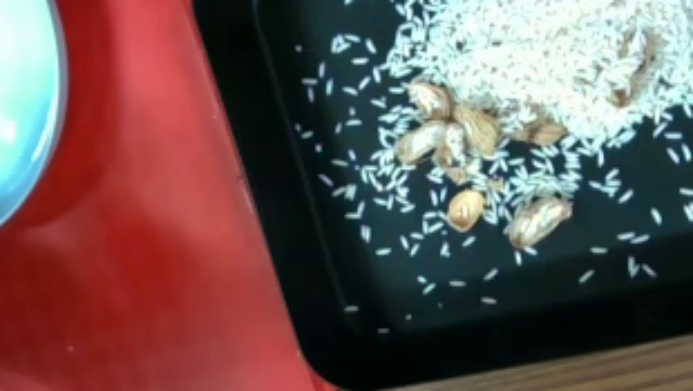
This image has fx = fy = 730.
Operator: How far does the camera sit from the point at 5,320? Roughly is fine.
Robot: 38cm.
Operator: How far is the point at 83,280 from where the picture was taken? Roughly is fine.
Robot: 36cm.
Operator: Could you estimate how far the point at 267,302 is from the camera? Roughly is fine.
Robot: 34cm.
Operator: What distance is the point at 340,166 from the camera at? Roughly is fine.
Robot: 32cm.
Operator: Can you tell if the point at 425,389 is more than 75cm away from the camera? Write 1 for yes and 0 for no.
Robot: 0
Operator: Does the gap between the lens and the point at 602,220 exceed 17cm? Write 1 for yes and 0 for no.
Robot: 1
